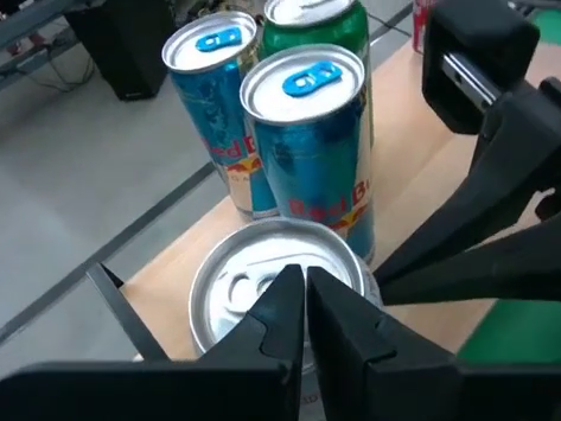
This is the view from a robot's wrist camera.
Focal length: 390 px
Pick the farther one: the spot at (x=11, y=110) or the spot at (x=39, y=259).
spot at (x=11, y=110)
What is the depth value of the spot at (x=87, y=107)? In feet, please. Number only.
8
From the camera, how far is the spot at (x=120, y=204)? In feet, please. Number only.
6
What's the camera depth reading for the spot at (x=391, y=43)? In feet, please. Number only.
7
